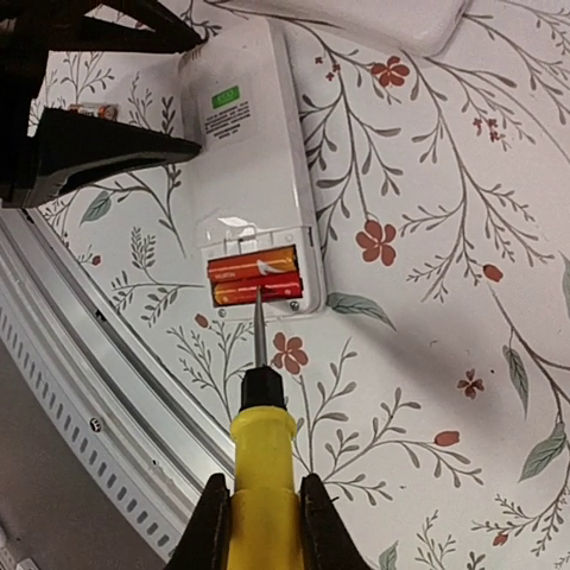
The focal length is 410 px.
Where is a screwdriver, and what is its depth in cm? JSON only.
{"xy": [265, 534], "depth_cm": 6.9}
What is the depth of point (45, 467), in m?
0.29
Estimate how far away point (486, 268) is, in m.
0.14
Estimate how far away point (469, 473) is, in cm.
14.4
